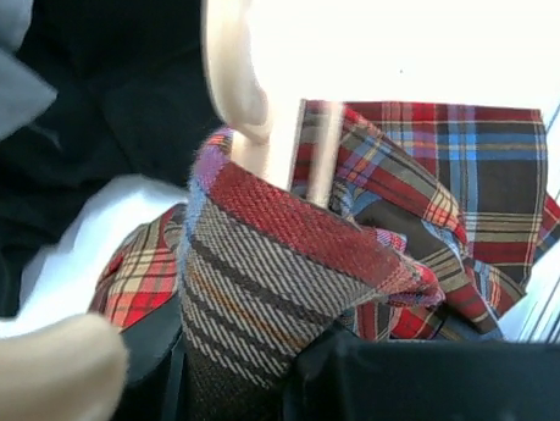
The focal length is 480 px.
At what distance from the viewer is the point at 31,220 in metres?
0.391

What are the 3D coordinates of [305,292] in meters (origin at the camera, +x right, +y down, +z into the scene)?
(0.004, 0.012, 0.074)

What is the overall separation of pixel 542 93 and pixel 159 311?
15.45 inches

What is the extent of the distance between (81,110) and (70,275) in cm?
14.5

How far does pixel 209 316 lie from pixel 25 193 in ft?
1.243

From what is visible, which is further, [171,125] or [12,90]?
[171,125]

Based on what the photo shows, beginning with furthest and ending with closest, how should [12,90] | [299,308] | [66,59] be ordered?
[66,59], [12,90], [299,308]

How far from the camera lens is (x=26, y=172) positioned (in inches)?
15.52

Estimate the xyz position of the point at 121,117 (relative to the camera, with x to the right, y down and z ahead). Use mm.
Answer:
(-128, -75, 382)

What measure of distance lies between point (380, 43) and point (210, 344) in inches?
14.93

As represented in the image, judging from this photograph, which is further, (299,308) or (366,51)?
(366,51)

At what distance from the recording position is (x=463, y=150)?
372 mm

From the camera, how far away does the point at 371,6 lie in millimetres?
408

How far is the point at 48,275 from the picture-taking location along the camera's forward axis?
422 mm

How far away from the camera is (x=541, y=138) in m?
0.366

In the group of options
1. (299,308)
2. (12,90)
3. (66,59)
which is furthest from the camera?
(66,59)

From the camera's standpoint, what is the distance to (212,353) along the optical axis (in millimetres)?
74

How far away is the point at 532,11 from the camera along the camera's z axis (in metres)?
0.396

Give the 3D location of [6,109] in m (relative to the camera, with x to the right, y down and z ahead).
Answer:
(-0.152, -0.057, 0.261)

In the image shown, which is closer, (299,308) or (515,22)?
(299,308)

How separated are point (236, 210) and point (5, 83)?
0.794 feet

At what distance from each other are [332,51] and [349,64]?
18 millimetres

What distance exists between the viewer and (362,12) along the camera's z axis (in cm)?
40.8
